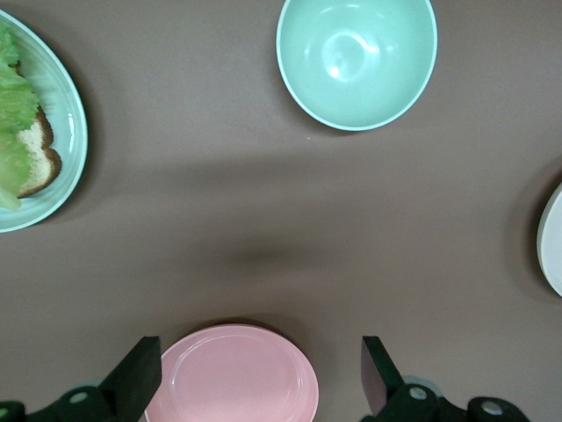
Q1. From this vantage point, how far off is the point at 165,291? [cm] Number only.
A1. 37.1

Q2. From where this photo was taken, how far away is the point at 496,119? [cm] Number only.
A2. 35.5

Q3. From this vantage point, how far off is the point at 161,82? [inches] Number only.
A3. 12.5

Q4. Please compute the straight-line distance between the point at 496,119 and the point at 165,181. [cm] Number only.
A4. 34.9

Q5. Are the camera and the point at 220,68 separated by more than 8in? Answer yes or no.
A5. Yes

